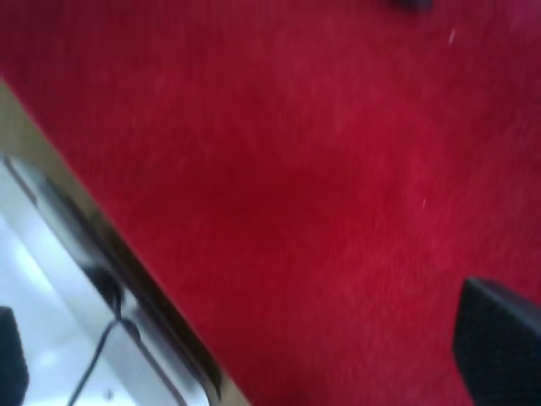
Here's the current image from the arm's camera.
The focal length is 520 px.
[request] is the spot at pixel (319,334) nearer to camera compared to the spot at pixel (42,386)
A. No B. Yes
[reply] B.
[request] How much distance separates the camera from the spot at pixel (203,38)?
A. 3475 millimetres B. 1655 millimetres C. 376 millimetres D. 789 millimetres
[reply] C.
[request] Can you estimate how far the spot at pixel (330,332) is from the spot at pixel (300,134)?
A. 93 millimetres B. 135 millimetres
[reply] B.
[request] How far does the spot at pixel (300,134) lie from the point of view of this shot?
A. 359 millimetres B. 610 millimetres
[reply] A.
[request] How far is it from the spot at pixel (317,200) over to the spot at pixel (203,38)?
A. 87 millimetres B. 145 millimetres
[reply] B.
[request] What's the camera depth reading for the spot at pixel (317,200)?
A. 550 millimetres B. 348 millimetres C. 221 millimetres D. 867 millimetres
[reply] B.
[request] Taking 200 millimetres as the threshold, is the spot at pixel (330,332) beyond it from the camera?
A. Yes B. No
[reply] A.
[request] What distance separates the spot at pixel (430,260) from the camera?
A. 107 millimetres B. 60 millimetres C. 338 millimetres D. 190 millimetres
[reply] C.
